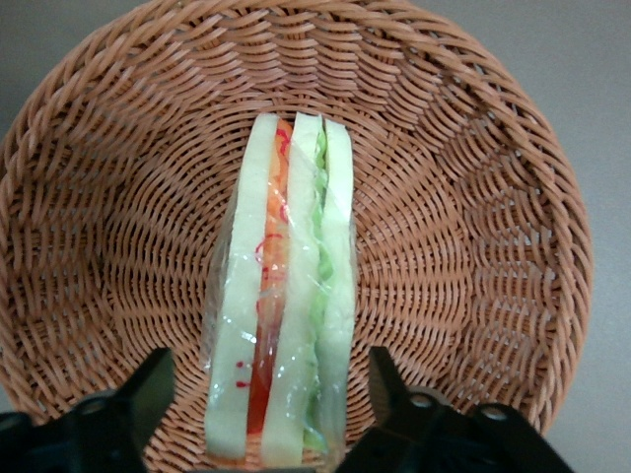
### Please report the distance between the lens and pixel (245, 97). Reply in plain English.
It's 202 mm away.

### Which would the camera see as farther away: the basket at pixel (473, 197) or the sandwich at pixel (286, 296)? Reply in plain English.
The basket.

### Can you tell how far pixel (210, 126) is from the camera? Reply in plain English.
Roughly 208 mm from the viewpoint.

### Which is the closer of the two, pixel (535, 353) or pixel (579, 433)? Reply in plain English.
Pixel (535, 353) is nearer.

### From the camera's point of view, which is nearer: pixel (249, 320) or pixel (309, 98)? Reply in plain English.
Pixel (249, 320) is closer to the camera.

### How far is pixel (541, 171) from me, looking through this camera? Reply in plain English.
It's about 172 mm away.

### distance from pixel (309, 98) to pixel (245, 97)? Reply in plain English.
~34 mm

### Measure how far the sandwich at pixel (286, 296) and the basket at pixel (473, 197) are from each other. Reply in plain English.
Roughly 123 mm.

